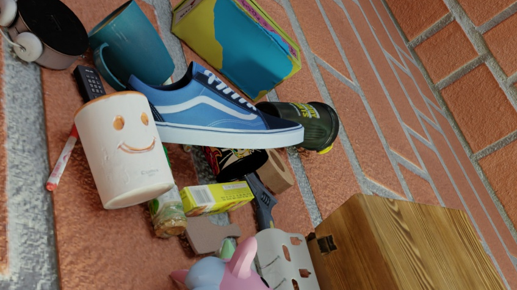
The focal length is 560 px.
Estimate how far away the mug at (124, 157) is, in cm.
60.3
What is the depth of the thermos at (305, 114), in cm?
103.3
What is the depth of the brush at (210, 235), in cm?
72.2
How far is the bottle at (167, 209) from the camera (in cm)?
66.0
